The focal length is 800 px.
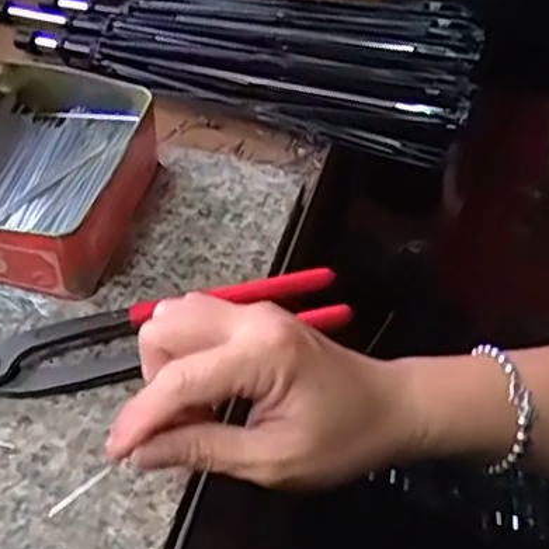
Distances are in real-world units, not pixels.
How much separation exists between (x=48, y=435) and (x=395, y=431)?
156mm

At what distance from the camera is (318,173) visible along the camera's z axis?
0.52 meters

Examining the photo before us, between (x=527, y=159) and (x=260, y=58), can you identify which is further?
(x=527, y=159)

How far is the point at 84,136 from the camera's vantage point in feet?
1.48

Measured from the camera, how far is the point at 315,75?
0.51m

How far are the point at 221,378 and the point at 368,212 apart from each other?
1.17 meters

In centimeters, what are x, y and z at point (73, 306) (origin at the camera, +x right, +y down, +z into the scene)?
(-10.1, 1.6, 40.7)

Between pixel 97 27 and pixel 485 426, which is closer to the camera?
pixel 485 426

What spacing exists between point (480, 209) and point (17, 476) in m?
1.18

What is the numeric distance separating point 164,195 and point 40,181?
70mm

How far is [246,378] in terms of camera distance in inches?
11.60

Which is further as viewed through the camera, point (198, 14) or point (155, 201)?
point (198, 14)

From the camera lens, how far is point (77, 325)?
38.6 centimetres

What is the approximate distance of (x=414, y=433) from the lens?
12.93 inches

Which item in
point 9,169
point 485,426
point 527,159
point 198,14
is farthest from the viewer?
point 527,159

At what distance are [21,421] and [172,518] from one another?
0.278 ft

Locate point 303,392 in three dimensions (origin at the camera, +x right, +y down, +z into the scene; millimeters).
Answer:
(11, 44, 299)

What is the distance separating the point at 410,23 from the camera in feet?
1.74

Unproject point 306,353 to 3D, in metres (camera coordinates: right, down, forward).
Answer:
(0.012, 0.030, 0.301)

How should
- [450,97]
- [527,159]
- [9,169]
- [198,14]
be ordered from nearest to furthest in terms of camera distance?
[9,169], [450,97], [198,14], [527,159]

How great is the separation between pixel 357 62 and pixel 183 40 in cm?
12.0

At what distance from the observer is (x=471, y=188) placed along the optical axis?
1.35 metres

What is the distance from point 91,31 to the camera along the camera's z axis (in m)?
0.56
